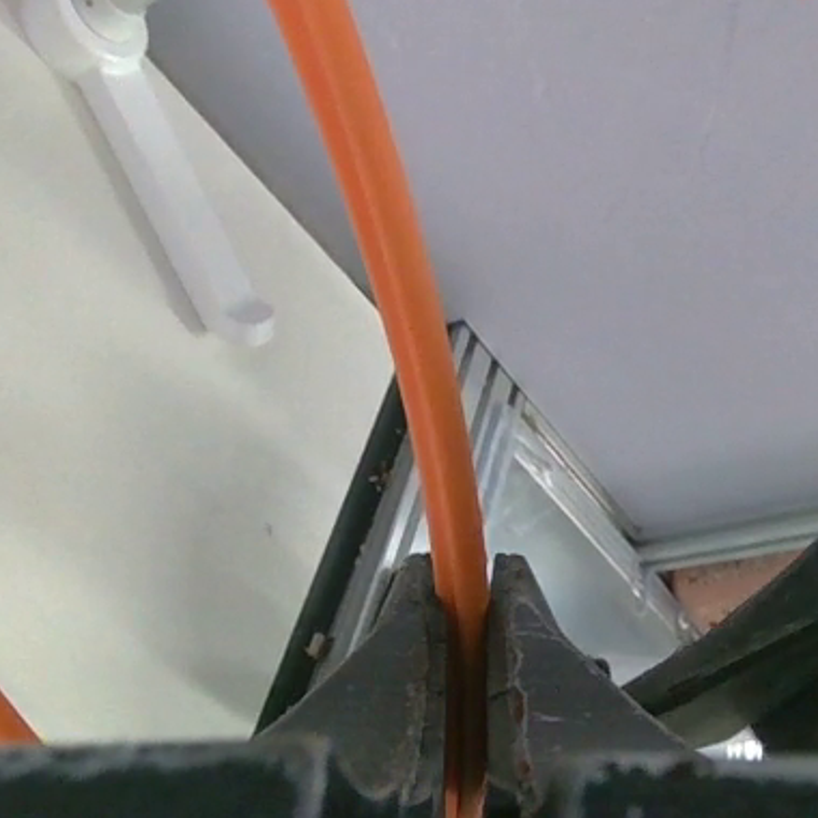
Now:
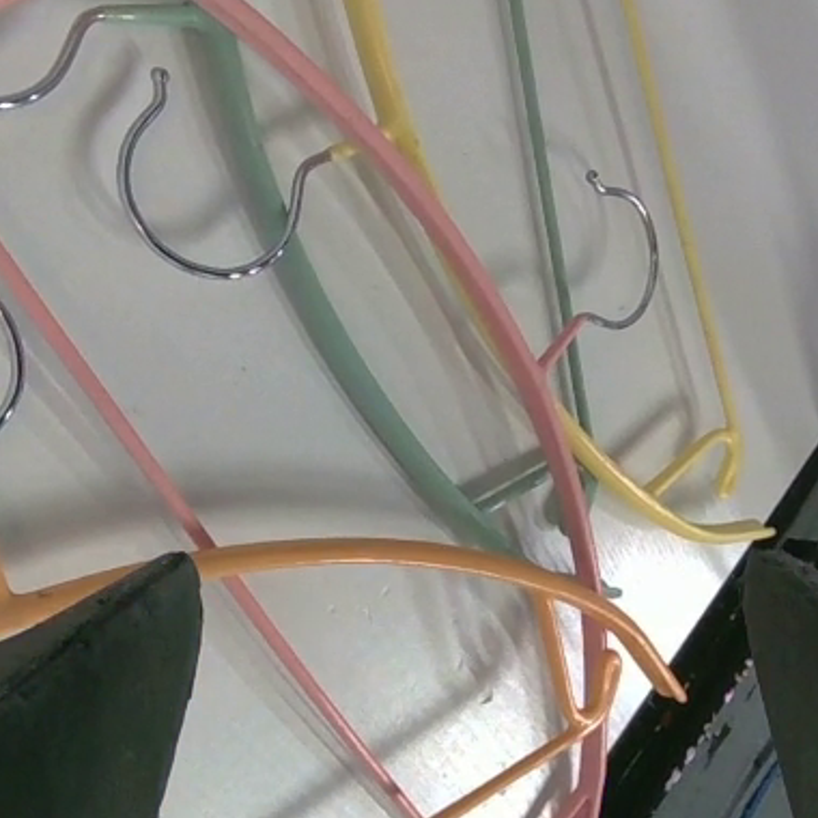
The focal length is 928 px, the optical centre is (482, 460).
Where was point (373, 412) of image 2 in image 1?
out of view
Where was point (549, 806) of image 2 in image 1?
out of view
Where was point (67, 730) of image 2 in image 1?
on the gripper
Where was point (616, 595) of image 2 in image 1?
out of view
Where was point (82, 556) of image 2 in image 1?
out of view
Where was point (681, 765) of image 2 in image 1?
out of view
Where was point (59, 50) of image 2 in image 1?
out of view
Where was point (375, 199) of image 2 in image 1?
out of view
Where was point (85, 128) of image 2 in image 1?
out of view
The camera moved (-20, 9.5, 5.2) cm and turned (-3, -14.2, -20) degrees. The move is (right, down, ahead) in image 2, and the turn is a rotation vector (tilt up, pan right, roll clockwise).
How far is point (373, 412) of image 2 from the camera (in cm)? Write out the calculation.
Match in image 1: out of view, so can't triangulate
Depth ~ 28.2 cm
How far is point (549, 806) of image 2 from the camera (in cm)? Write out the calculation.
Match in image 1: out of view, so can't triangulate
Depth ~ 35.6 cm
